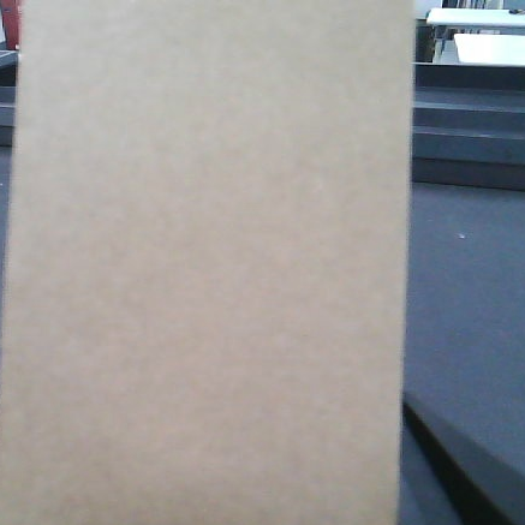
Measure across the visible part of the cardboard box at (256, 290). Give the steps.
Real size: about 5.8 cm
Endpoints: (5, 280), (405, 296)
Apparent size = sqrt((405 - 5)^2 + (296 - 280)^2) = 400 px
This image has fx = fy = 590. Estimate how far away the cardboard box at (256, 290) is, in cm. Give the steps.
Depth = focal length * real size / apparent size = 590 * 5.8 / 400 = 8.6 cm
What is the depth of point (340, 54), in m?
0.087
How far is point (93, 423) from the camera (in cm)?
8.7
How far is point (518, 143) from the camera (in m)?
0.838
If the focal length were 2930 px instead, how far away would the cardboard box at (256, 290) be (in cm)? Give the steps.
Depth = focal length * real size / apparent size = 2930 * 5.8 / 400 = 42.5 cm
